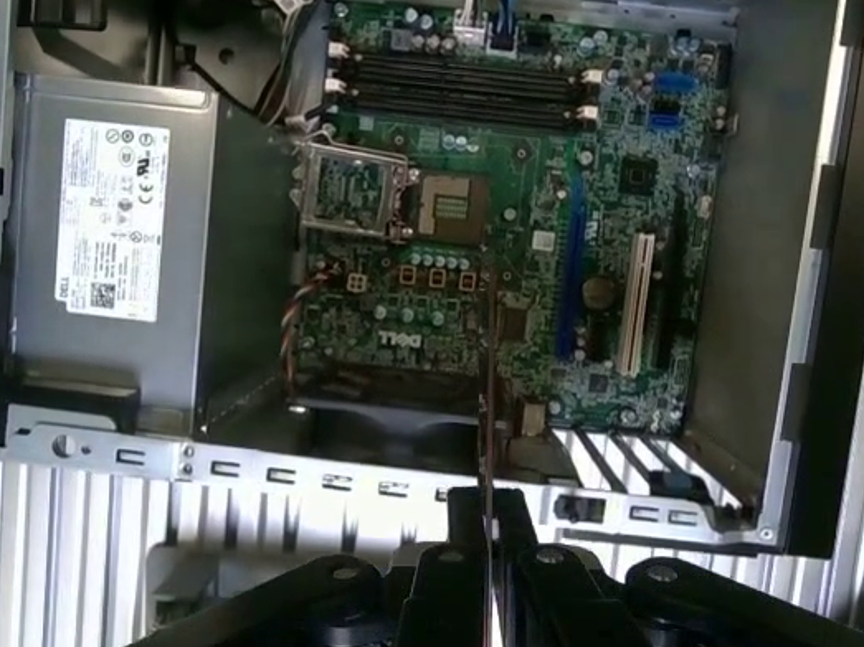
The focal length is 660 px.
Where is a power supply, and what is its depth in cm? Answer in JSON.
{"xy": [108, 235], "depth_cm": 26.3}
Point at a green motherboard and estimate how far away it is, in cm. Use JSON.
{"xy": [489, 253], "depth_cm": 40.2}
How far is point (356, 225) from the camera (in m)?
0.390
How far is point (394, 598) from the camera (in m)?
0.107
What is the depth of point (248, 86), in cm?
40.4
